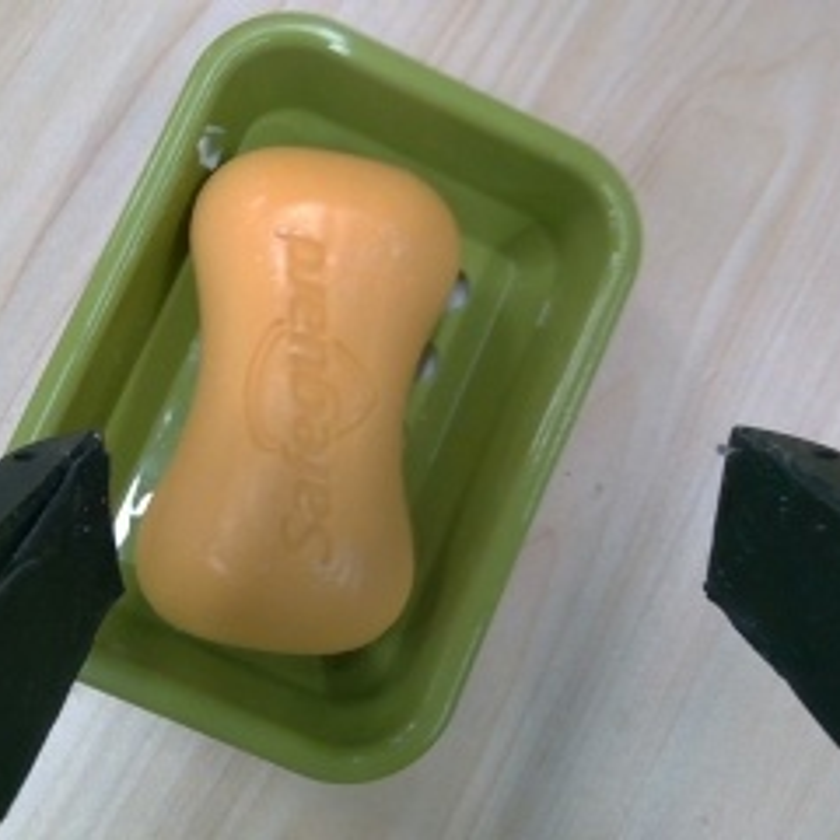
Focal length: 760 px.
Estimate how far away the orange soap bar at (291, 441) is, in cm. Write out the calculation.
True size ≈ 9.1 cm
Endpoints: (261, 647), (334, 152)
Apparent size = sqrt((334 - 261)^2 + (647 - 152)^2) = 500 px
Distance = focal length * true size / apparent size = 760 * 9.1 / 500 = 13.8 cm
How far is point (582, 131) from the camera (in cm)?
18.2
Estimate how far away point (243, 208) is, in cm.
13.7
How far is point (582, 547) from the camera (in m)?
0.177
